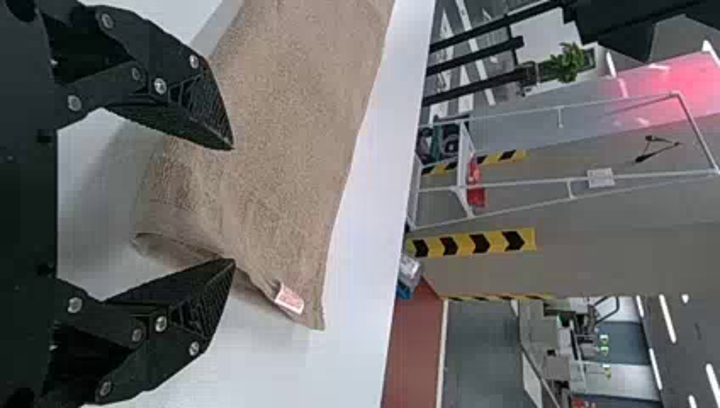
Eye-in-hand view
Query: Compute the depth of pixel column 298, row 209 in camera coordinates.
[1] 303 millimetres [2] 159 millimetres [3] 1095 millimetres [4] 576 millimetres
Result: [1] 303 millimetres
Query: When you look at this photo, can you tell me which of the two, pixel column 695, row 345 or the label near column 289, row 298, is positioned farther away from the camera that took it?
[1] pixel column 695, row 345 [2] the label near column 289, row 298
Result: [1] pixel column 695, row 345
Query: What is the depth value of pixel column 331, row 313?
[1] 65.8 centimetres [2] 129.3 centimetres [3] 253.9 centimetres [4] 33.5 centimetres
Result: [4] 33.5 centimetres
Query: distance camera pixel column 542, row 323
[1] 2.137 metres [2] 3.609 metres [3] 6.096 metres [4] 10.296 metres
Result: [3] 6.096 metres
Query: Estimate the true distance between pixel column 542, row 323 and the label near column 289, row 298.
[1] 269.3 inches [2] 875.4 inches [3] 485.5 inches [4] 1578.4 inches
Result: [1] 269.3 inches
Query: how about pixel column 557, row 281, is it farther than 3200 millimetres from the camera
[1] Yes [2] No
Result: [2] No
